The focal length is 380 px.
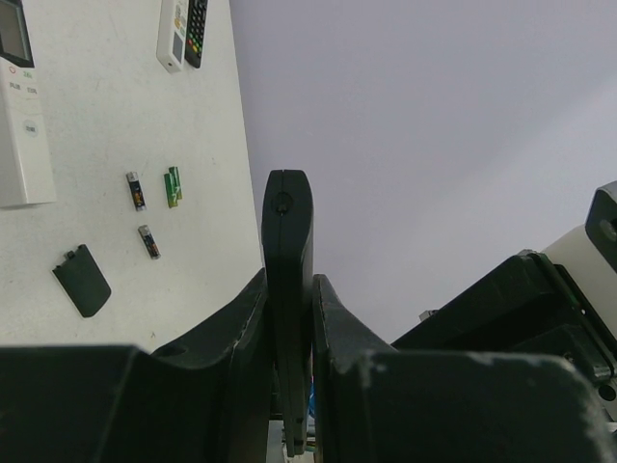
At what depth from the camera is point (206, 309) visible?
1.849 ft

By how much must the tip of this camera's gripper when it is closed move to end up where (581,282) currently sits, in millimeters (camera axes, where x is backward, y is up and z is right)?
(-23, -4, 131)

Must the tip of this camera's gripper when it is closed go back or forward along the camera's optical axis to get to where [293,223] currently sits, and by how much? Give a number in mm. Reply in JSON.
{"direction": "back", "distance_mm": 52}

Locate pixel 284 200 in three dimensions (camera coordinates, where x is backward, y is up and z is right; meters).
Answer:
(-0.102, 0.010, -0.006)

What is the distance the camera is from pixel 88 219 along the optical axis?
1.143ft

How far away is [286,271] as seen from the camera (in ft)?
0.31

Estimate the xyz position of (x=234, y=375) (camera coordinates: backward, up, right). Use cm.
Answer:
(-6.4, -2.4, -1.2)

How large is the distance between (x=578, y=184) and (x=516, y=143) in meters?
0.15

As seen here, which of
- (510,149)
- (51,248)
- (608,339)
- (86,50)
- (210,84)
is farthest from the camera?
(510,149)

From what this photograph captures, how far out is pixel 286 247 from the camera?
0.09 m

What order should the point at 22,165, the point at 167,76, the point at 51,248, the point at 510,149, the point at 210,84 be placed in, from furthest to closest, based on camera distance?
the point at 510,149 → the point at 210,84 → the point at 167,76 → the point at 51,248 → the point at 22,165

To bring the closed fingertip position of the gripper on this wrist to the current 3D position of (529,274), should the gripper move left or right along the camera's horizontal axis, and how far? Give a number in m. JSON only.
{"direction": "right", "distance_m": 0.106}

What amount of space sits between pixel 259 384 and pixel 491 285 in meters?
0.13

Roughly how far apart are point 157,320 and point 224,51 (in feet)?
1.76

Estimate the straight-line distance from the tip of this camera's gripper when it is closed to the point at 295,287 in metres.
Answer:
0.05

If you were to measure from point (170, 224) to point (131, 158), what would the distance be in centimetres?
9.9

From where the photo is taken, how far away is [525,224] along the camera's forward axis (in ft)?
2.52

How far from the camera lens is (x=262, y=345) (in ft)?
0.32

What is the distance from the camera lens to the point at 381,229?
811 millimetres

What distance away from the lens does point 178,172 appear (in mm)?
513

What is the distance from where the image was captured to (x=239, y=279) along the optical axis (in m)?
0.70

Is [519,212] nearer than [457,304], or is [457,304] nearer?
[457,304]

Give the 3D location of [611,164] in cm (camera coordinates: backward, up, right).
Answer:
(-72.7, 13.9, 59.2)

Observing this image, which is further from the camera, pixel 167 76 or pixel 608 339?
pixel 167 76

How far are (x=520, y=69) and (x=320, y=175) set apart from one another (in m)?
0.44

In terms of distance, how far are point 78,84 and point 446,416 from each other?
0.42m
